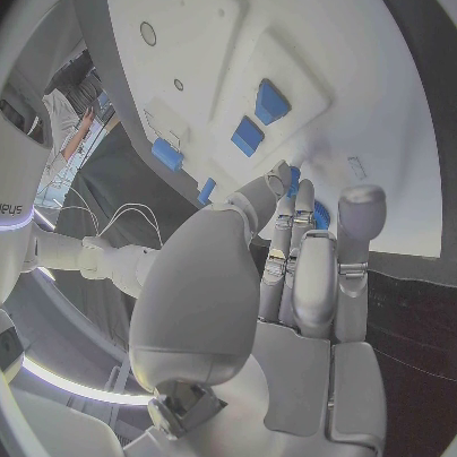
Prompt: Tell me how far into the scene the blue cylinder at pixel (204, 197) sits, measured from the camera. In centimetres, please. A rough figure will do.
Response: It's roughly 27 centimetres from the lens.

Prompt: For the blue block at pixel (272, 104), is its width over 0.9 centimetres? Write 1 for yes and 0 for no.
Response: 1

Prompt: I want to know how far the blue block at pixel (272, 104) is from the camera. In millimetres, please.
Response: Roughly 85 millimetres.

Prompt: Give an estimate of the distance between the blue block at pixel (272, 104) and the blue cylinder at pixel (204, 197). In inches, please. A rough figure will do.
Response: They're about 8 inches apart.

